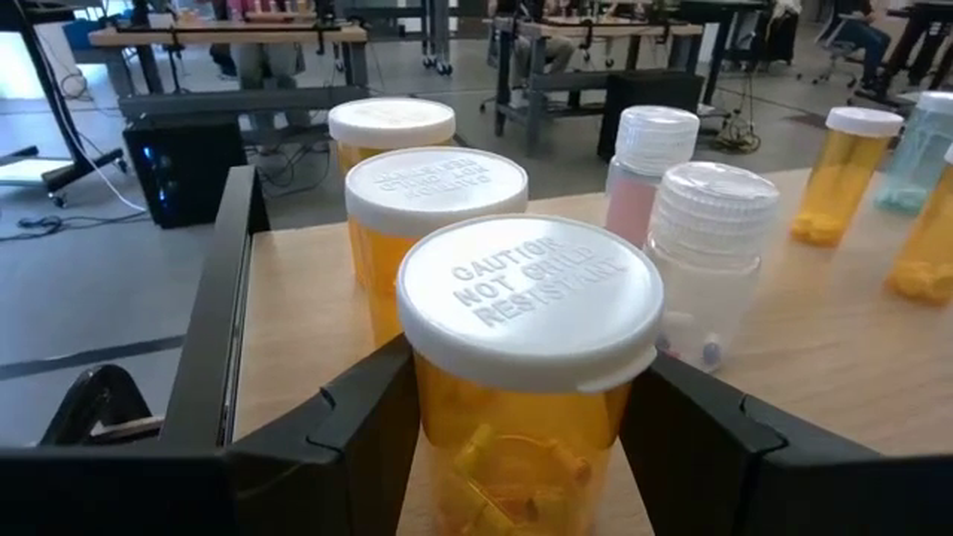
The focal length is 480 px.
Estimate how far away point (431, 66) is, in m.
4.87
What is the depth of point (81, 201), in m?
2.67
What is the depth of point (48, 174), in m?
2.70
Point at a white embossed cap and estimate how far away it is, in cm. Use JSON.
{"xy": [529, 359], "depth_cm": 7.0}
